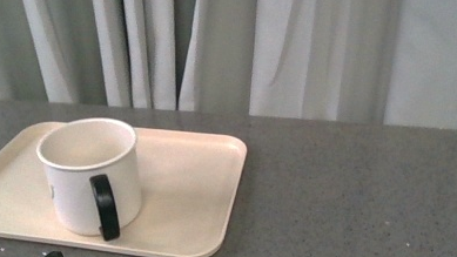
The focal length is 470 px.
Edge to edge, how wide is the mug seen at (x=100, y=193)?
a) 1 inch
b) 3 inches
b
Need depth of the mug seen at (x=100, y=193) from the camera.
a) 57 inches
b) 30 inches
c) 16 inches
c
